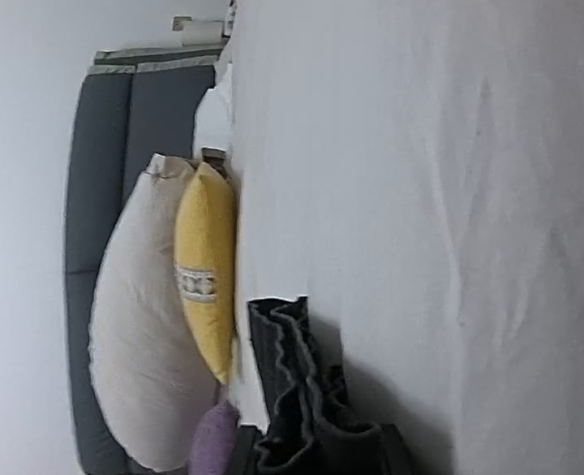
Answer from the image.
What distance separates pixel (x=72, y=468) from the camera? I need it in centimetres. 201.8
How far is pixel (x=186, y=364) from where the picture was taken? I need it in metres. 1.340
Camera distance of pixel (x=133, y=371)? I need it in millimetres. 1381
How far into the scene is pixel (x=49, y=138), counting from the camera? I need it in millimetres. 2062
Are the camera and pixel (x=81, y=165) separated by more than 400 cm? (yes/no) No
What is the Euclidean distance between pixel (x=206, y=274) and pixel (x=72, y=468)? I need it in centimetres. 171.0
